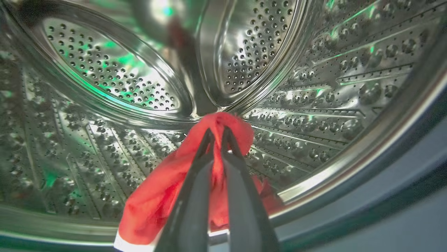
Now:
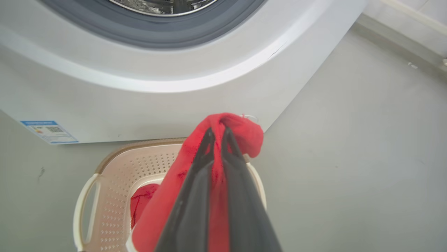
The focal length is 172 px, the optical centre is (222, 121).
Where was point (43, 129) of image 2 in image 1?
out of view
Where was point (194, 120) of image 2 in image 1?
out of view
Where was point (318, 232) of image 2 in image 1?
out of view
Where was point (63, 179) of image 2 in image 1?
out of view
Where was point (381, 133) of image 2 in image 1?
out of view
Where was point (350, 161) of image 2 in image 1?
out of view
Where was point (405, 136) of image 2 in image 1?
out of view
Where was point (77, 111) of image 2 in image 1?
out of view
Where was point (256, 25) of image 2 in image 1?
out of view
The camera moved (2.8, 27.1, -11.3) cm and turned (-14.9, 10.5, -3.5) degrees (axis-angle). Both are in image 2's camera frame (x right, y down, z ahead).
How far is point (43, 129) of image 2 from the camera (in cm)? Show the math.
Same point in image 1: out of view, so can't triangulate
Depth ≈ 36.9 cm
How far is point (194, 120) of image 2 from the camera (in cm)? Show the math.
Same point in image 1: out of view, so can't triangulate
Depth ≈ 42.8 cm
